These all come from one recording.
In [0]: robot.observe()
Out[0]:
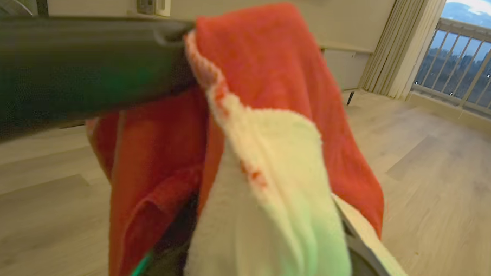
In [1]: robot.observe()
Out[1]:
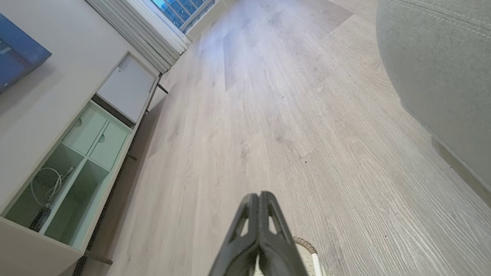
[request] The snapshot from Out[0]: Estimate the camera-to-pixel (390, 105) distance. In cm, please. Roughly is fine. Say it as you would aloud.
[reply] three hundred eight centimetres
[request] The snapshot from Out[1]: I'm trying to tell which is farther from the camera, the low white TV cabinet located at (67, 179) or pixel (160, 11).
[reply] pixel (160, 11)
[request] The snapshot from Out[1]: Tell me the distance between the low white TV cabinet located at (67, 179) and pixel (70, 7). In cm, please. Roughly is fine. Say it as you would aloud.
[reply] two hundred thirty-nine centimetres
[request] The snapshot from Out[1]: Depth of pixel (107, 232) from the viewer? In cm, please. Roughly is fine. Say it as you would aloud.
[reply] one hundred sixty-two centimetres
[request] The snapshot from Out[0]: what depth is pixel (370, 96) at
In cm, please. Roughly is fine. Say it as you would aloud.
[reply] three hundred twenty-four centimetres
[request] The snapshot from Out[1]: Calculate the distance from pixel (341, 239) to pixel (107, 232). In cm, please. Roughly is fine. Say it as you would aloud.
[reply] one hundred fifty-two centimetres
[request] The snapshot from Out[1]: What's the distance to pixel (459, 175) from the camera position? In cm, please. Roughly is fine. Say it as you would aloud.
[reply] forty-nine centimetres
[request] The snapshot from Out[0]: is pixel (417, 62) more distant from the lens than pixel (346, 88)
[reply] yep
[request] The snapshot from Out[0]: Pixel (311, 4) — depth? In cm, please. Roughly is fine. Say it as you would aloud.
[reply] two hundred ten centimetres
